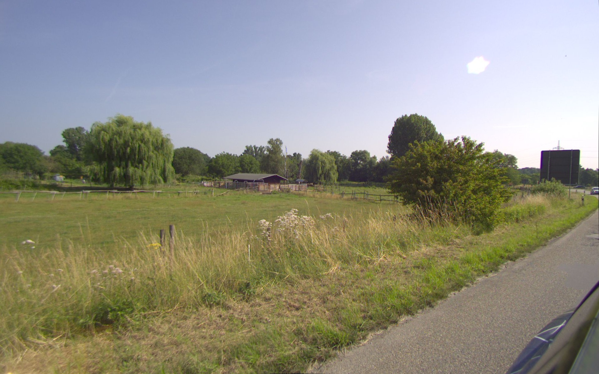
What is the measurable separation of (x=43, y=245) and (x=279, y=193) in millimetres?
48547

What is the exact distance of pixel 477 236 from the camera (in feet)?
31.3

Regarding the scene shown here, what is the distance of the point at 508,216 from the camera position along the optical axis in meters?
13.0

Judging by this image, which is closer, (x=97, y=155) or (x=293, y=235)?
(x=293, y=235)

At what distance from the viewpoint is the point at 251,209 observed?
3114 centimetres

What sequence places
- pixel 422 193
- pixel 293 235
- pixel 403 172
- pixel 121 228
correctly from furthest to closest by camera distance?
1. pixel 121 228
2. pixel 293 235
3. pixel 403 172
4. pixel 422 193

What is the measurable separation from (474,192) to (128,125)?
5898 centimetres

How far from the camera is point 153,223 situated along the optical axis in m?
20.8

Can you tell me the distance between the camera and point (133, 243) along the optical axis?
14349mm

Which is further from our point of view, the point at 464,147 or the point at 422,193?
the point at 464,147

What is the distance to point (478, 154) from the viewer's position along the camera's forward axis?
41.9 ft

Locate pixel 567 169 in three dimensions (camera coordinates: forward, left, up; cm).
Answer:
(3155, -2776, 142)

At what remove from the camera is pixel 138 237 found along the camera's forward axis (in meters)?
15.8

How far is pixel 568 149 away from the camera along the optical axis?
31.5 metres

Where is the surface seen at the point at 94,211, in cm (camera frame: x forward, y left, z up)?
(2701, 1758, -237)

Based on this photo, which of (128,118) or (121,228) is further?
(128,118)

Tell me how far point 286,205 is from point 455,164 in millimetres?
25884

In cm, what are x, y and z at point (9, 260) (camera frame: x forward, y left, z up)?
(1125, 1040, -269)

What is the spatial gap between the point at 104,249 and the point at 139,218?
10.7 metres

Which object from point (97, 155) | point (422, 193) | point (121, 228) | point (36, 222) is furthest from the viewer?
point (97, 155)

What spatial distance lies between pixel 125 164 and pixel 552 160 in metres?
60.4

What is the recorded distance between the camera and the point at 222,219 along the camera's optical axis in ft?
75.6

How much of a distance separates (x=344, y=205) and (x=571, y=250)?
102 feet
